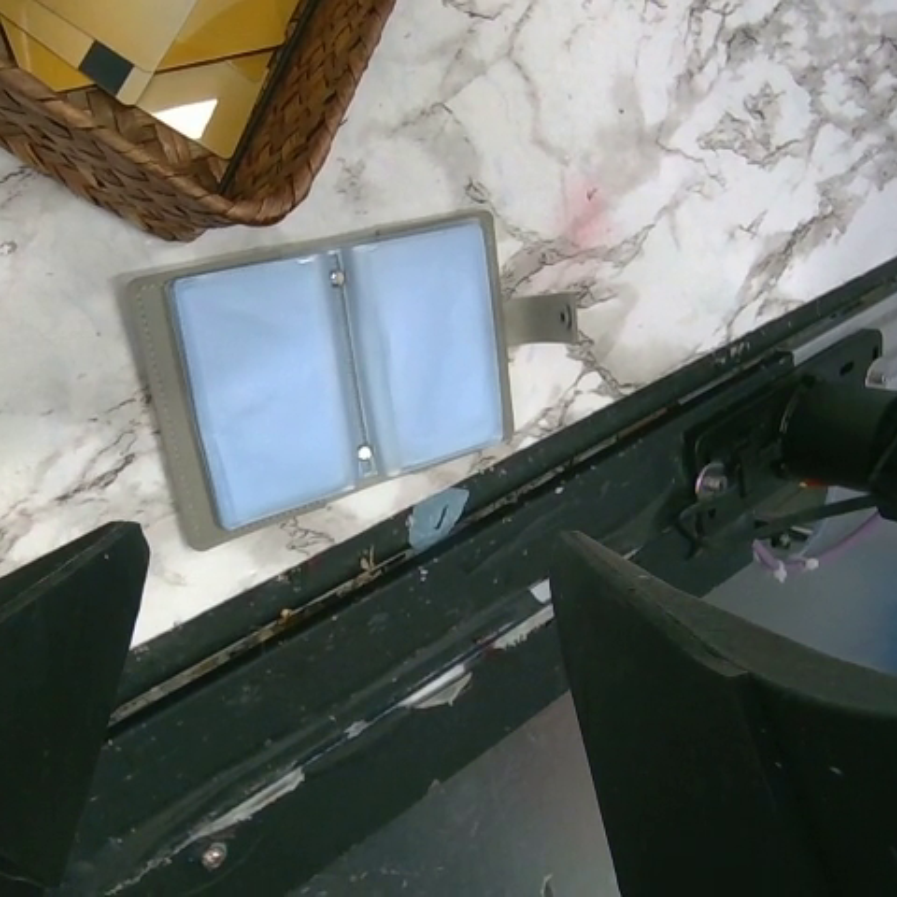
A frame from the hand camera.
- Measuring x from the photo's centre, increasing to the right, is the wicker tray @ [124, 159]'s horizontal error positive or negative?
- negative
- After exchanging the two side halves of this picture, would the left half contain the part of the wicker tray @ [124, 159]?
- no
